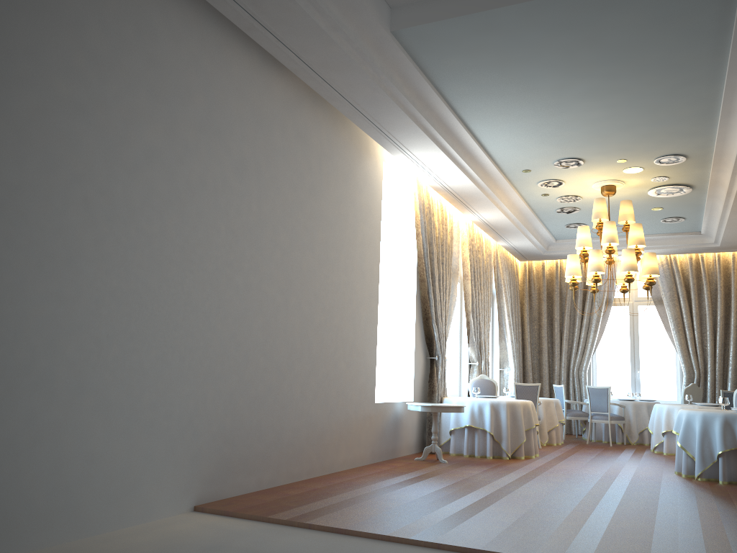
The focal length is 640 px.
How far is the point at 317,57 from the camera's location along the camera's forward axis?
6062 mm

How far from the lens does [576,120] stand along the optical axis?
7.89 m

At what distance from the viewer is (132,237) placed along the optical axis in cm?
467

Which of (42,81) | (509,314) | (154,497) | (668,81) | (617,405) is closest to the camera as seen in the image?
(42,81)

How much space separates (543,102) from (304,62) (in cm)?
295

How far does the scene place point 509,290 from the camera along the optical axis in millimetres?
14435

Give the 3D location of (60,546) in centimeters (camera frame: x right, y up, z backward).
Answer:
(-194, -169, -401)

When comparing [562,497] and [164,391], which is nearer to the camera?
[164,391]

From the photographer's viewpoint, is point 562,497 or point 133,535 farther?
point 562,497

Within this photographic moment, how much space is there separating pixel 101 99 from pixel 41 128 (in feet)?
1.87

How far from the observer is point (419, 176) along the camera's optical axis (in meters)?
9.43

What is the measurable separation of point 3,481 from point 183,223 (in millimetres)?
2271

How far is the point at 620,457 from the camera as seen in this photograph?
33.0 ft

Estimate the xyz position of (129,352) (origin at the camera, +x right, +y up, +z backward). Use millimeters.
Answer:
(-1730, -549, -4613)

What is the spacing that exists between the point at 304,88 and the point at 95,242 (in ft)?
11.2

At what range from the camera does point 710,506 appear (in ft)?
19.8

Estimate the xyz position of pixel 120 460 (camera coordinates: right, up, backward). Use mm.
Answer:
(-1750, -1298, -4505)

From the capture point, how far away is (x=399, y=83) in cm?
680

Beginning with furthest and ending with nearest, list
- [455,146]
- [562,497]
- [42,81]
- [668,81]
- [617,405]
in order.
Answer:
[617,405]
[455,146]
[668,81]
[562,497]
[42,81]

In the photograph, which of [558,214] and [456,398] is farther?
[558,214]

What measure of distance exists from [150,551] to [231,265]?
2.52 meters

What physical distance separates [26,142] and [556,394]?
11.8 meters

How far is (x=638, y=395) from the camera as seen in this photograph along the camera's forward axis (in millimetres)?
13477
